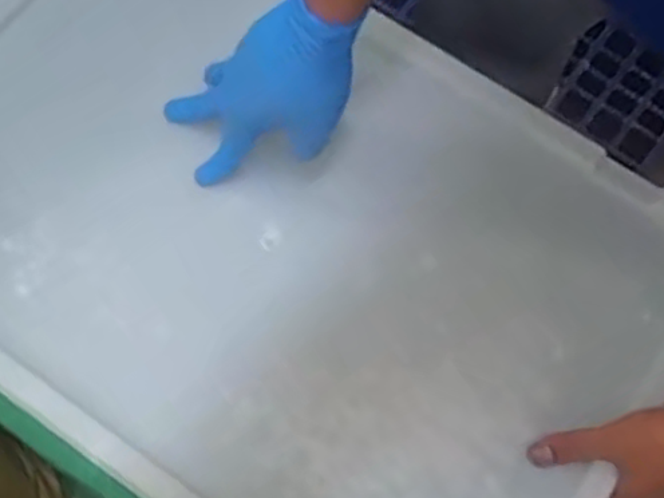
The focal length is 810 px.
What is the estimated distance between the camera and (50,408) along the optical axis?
0.562 meters

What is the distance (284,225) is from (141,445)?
0.206 m

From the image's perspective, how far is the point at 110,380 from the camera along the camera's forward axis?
58.3cm

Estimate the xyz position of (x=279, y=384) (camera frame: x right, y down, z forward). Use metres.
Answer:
(-0.041, 0.104, 0.602)

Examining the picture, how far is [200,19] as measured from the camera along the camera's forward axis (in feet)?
2.355

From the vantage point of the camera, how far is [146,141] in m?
0.669

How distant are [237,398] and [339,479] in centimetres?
9.8

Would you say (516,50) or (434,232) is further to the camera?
(516,50)

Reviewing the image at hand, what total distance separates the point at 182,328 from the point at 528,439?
0.271 m

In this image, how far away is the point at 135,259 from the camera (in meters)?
0.625

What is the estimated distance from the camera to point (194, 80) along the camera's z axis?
2.277 feet

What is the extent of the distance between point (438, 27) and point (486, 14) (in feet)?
0.140

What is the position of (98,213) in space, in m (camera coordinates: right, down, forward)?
(-0.187, -0.027, 0.639)

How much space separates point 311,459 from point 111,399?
154 mm

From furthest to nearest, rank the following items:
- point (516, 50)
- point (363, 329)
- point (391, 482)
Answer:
point (516, 50) > point (363, 329) > point (391, 482)

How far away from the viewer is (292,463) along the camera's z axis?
1.854 feet

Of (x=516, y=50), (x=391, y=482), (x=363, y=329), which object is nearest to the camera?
(x=391, y=482)

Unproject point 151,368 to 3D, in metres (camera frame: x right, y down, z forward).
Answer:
(-0.136, 0.091, 0.593)

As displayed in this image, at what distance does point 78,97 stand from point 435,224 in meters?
0.313

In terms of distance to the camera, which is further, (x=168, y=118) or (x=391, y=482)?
(x=168, y=118)

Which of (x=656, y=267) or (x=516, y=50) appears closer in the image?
(x=656, y=267)

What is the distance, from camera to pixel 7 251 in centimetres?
61.5

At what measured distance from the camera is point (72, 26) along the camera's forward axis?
70.5 cm
